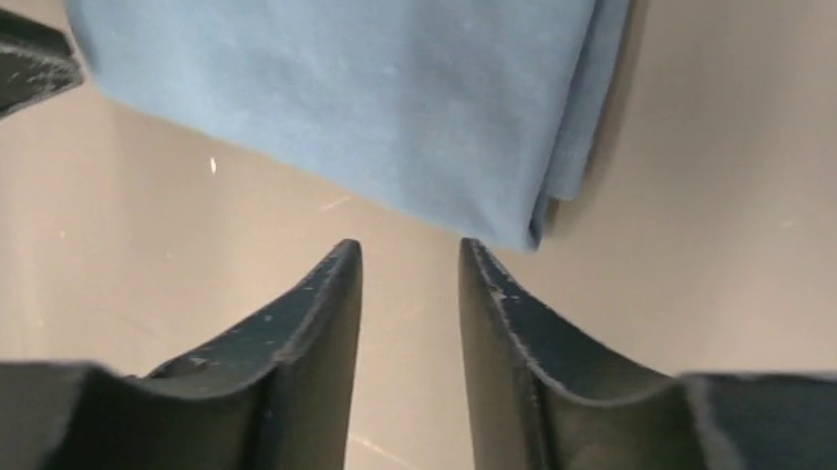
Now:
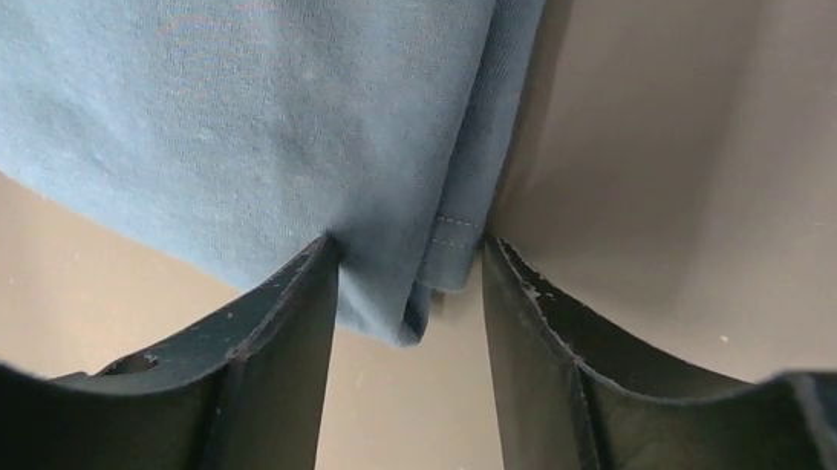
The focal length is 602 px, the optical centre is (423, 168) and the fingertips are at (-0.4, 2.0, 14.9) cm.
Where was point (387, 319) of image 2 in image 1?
[516, 227]
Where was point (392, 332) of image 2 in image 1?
[519, 239]
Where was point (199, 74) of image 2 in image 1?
[390, 23]
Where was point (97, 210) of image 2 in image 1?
[291, 144]
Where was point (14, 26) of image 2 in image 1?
[251, 5]
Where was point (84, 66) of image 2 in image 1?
[303, 27]
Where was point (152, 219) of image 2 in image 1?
[335, 145]
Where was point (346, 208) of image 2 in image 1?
[488, 129]
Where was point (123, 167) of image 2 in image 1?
[321, 103]
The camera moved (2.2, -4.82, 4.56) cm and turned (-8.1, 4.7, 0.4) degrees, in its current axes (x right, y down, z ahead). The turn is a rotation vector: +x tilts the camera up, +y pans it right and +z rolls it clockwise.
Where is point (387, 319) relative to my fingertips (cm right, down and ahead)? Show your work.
Match in image 1: (516, 227)
Lens distortion: small
Without the rotation = (516, 227) rotated by (8.1, -4.7, -0.4) degrees = (466, 141)
Parallax in y = 141 - 319 = -178 px
Pixels from centre = 141 - 168 = -27 px
Depth = (focal length · move down - pixels from centre · move ahead) / parallax = (602 · (-4.82) - (-27) · 4.56) / (-178) = (-2901.64 - (-123.12)) / (-178) = -2778.52 / (-178) = 15.6 cm
Right of the camera = (x - centre x) · depth / focal length = (387 - 423) · 15.6 / 602 = -0.9 cm
Down from the camera = (y - centre y) · depth / focal length = (319 - 168) · 15.6 / 602 = 3.9 cm
Offset = (right, down, depth) - fingertips = (-0.9, 3.9, 15.6) - (-0.4, 2.0, 14.9) = (-0.5, 1.9, 0.7) cm
Between the fingers? maybe
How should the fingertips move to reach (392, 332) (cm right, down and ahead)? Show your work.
Match in image 1: (519, 239)
Lens distortion: small
Without the rotation = (519, 239) rotated by (8.1, -4.7, -0.4) degrees = (469, 153)
Parallax in y = 153 - 332 = -179 px
Pixels from centre = 153 - 168 = -15 px
Depth = (focal length · move down - pixels from centre · move ahead) / parallax = (602 · (-4.82) - (-15) · 4.56) / (-179) = (-2901.64 - (-68.4)) / (-179) = -2833.24 / (-179) = 15.8 cm
Right of the camera = (x - centre x) · depth / focal length = (392 - 423) · 15.8 / 602 = -0.8 cm
Down from the camera = (y - centre y) · depth / focal length = (332 - 168) · 15.8 / 602 = 4.3 cm
Offset = (right, down, depth) - fingertips = (-0.8, 4.3, 15.8) - (-0.4, 2.0, 14.9) = (-0.4, 2.3, 0.9) cm
Between the fingers? no
